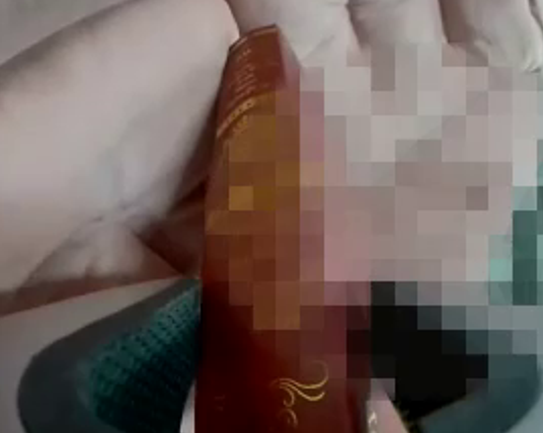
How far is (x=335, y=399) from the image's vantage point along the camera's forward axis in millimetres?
85

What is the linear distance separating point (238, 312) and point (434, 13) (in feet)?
1.38

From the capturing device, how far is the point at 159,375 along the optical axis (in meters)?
0.09

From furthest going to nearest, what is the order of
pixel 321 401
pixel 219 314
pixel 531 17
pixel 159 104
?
pixel 531 17 > pixel 159 104 > pixel 219 314 > pixel 321 401

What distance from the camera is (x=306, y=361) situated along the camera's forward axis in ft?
0.29

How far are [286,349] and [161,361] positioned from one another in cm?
3.5

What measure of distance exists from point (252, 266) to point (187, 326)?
0.03 m

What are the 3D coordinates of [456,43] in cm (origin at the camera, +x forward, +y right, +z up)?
(34.0, 26.4, 22.8)

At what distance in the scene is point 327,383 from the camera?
87 millimetres

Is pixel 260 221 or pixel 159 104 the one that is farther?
pixel 159 104

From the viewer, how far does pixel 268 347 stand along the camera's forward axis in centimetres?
9.4

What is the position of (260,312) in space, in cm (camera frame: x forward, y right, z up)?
(9.9, -0.3, -3.0)

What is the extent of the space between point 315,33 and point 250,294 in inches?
10.39

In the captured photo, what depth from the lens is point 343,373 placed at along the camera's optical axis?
8.7cm

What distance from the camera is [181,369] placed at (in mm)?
98

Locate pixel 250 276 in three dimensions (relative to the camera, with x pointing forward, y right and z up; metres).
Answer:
(0.105, -0.007, -0.020)

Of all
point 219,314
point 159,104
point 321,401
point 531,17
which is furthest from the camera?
point 531,17

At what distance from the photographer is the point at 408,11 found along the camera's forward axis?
0.29m

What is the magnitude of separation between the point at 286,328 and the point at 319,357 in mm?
12

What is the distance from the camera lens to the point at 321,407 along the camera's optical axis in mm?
85

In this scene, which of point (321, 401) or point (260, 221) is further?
point (260, 221)

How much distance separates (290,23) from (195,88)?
0.470ft
